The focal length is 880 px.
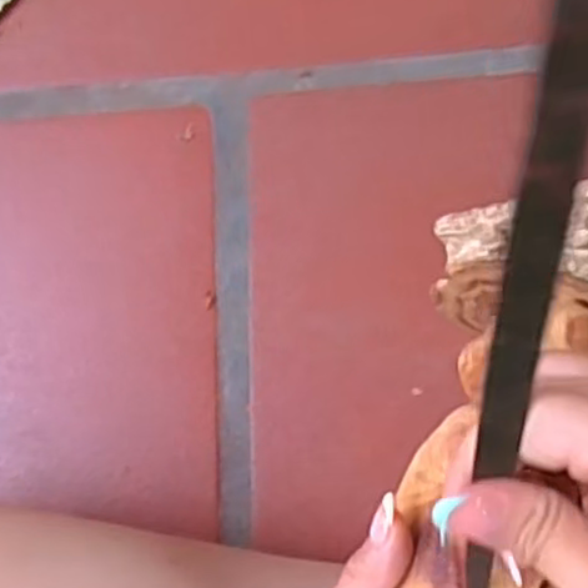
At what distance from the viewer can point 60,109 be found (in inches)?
21.10

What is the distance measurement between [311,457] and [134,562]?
4.84 inches

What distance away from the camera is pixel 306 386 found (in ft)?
1.546

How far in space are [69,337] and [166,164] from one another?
0.377ft

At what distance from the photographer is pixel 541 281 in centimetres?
21.3

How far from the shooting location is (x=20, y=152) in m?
0.530

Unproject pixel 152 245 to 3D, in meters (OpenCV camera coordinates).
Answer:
(-0.081, -0.027, 0.506)

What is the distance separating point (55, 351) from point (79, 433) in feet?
0.164

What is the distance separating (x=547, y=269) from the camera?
0.211 metres

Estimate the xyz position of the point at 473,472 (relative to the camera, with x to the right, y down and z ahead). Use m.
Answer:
(0.050, 0.050, 0.244)

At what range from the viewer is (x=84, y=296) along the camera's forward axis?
0.503 meters

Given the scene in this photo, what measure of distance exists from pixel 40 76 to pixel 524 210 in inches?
16.22

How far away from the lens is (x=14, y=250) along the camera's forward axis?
51.3 centimetres

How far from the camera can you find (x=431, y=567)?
280 millimetres

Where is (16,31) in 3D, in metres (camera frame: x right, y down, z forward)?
(-0.169, -0.157, 0.546)

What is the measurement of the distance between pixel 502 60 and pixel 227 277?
0.626 ft

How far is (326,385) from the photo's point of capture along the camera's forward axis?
46.8cm

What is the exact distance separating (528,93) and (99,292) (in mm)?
258
